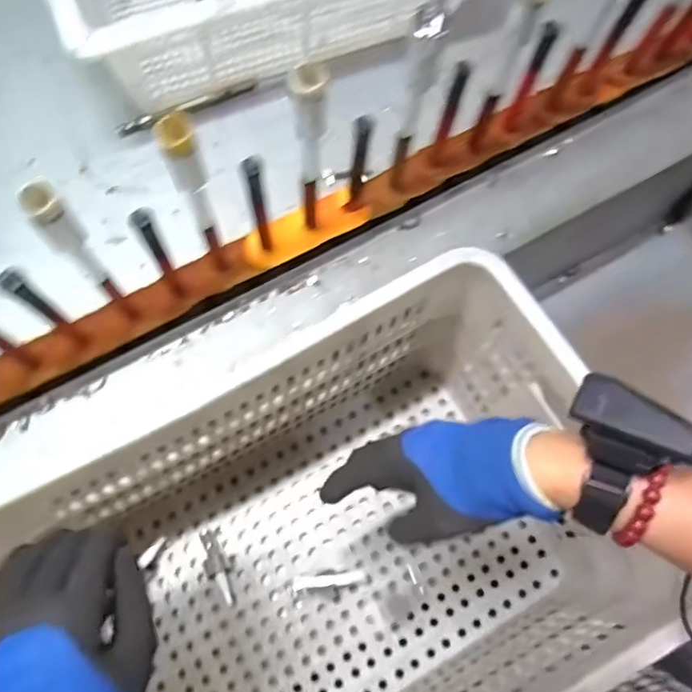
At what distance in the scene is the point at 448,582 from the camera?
68.4cm

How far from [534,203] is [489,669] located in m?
0.501

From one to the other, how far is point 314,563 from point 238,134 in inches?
20.26

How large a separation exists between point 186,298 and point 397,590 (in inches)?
16.34

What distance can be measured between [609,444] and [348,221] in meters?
0.390

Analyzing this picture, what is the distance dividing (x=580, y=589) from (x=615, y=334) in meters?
0.468

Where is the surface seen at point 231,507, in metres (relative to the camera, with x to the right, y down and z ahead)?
(-0.144, 0.203, 0.714)

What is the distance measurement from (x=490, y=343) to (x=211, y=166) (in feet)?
1.233

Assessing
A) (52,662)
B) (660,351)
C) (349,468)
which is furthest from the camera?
(660,351)

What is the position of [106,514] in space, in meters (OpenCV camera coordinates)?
(-0.254, 0.179, 0.599)

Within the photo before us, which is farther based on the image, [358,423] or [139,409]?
[358,423]

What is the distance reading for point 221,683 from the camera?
2.104 ft

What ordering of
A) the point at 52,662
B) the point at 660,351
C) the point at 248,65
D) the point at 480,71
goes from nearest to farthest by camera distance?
1. the point at 52,662
2. the point at 480,71
3. the point at 248,65
4. the point at 660,351

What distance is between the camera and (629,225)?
825mm

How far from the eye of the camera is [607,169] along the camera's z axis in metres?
0.718

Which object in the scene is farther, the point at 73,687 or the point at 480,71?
the point at 480,71

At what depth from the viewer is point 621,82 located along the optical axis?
73.3 cm

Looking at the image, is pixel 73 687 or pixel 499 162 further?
pixel 499 162

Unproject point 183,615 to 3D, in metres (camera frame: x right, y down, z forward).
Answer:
(-0.193, 0.321, 0.670)

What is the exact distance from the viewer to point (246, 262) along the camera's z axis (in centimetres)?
60.8

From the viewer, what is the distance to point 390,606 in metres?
0.670

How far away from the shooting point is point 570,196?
0.705 metres

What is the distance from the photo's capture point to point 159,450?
0.512 m
